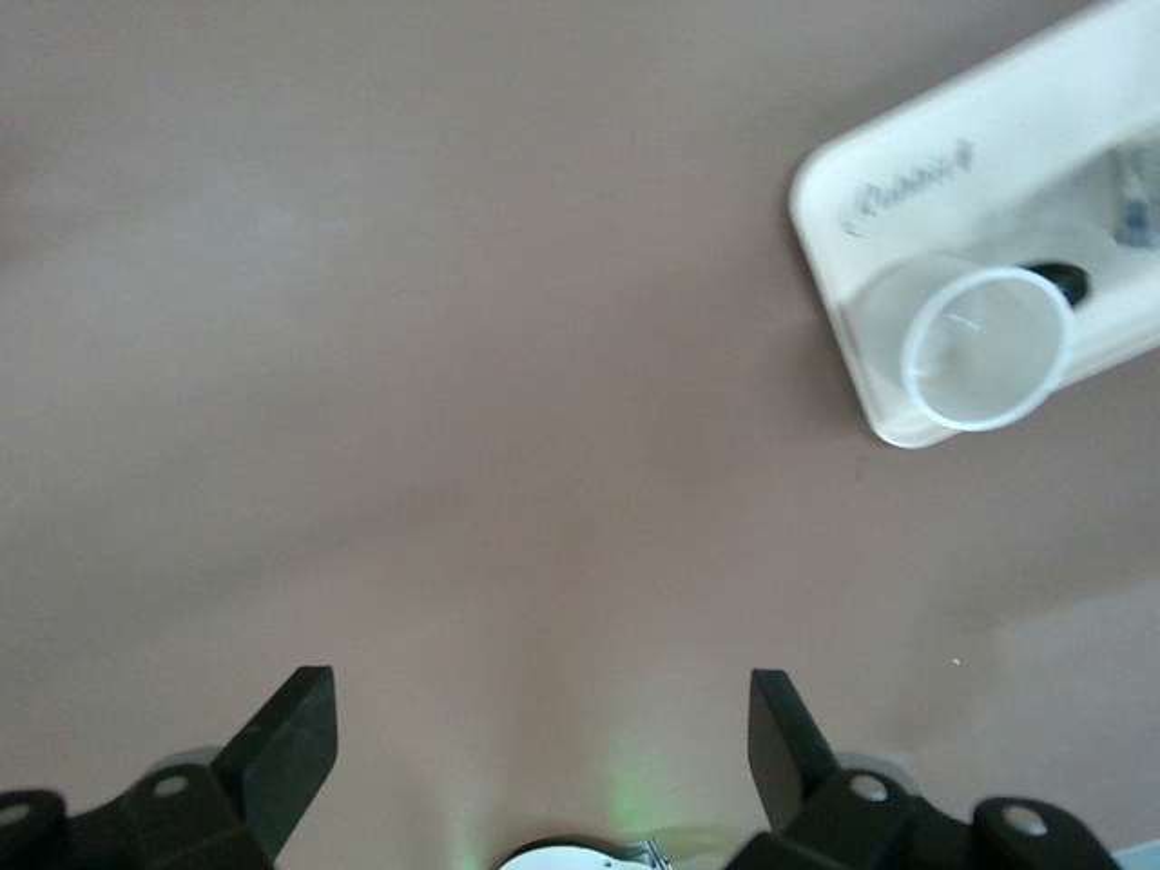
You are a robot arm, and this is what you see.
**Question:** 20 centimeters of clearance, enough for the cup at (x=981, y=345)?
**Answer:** yes

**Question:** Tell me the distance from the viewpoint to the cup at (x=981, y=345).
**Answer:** I'd say 470 millimeters.

